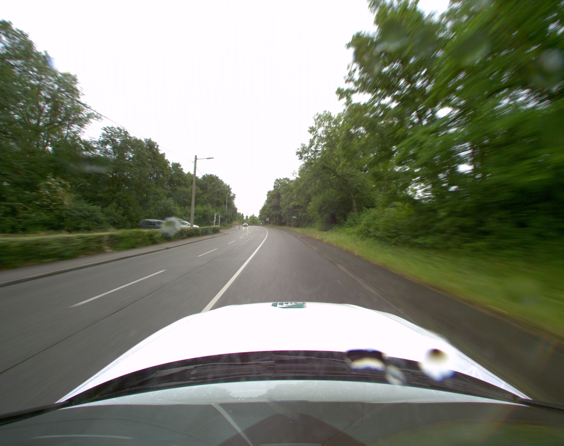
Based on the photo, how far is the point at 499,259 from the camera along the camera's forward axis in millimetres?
6207

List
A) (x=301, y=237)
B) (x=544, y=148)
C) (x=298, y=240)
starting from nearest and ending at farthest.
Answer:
(x=544, y=148)
(x=298, y=240)
(x=301, y=237)

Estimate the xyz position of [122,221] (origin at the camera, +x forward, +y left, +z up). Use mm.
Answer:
(28964, 22444, 19)

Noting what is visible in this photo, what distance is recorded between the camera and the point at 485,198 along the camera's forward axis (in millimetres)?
6944

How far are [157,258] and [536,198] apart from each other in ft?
47.1

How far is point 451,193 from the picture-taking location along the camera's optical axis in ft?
27.2

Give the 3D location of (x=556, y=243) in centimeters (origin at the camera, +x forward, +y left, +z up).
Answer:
(525, -672, -54)

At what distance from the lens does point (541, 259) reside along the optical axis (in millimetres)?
5276

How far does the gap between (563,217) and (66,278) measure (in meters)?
13.8

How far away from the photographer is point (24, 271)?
6.53 meters

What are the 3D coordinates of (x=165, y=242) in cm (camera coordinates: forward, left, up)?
(1527, 874, -149)

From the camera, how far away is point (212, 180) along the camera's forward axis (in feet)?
185

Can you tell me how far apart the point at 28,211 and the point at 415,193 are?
110ft

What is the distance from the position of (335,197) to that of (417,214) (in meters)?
16.9

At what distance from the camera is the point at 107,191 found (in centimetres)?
2895

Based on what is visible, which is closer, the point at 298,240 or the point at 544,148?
the point at 544,148

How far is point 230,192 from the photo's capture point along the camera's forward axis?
7591 cm

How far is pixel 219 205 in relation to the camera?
2266 inches

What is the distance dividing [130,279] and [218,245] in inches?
371

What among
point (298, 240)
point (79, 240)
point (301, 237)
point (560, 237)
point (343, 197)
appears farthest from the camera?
point (343, 197)

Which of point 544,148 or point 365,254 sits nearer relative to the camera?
point 544,148

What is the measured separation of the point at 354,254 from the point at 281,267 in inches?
153

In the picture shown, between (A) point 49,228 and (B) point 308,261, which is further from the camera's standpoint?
(A) point 49,228
